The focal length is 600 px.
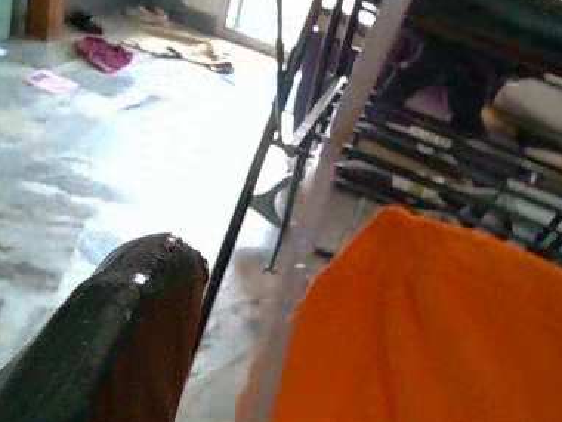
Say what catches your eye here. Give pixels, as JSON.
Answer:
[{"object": "orange fabric shirt", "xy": [450, 400]}]

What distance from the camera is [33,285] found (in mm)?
1224

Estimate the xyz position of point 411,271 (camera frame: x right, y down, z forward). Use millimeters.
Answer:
(67, 31, 303)

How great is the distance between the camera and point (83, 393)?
0.200 feet

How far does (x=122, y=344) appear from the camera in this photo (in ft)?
0.224

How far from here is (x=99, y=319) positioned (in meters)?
0.069

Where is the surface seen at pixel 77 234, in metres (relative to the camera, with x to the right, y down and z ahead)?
(-0.454, 0.056, 1.392)

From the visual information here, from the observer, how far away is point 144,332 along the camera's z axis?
74mm

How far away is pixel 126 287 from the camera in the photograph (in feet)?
0.247

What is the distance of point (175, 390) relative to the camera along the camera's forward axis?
89mm

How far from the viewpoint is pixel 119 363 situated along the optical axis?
6.7 cm
